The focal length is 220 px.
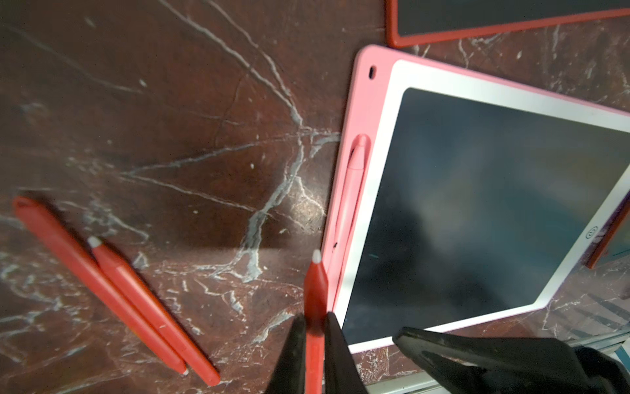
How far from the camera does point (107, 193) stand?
3.37 inches

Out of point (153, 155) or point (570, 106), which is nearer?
point (153, 155)

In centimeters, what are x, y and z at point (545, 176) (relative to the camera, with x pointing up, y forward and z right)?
(1.3, 15.4, 16.2)

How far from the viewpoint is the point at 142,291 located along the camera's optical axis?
4.03 inches

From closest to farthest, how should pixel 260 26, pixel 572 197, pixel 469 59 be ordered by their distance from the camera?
pixel 260 26, pixel 469 59, pixel 572 197

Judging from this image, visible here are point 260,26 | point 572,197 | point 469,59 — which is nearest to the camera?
point 260,26

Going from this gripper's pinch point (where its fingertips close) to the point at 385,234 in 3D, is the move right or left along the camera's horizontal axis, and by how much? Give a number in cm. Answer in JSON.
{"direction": "right", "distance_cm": 4.2}

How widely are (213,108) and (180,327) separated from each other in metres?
0.11

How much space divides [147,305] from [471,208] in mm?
192

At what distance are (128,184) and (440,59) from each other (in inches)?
5.66

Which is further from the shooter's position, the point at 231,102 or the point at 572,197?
the point at 572,197

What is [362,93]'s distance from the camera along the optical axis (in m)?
0.09

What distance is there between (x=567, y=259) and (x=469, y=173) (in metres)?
0.20

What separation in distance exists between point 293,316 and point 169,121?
12.3 centimetres

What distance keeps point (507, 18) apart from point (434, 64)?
0.129 feet

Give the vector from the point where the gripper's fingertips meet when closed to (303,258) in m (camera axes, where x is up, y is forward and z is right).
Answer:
(0.017, 0.031, -0.006)

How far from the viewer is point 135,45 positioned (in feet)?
0.23

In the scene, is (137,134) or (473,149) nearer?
(137,134)

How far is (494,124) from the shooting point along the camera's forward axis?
12.2 centimetres

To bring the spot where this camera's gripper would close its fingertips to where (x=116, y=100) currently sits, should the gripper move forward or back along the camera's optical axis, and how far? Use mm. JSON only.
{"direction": "back", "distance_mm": 20}

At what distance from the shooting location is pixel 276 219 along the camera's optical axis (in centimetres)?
11.1

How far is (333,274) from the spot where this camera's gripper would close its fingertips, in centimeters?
3.9

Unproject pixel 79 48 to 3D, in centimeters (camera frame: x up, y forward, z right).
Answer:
(4.3, 6.8, -7.3)

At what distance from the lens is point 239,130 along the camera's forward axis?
0.09 meters

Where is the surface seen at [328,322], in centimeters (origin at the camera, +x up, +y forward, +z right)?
(-4.6, 8.5, 0.6)

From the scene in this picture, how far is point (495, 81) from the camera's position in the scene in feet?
0.36

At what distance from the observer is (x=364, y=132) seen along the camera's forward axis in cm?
10.1
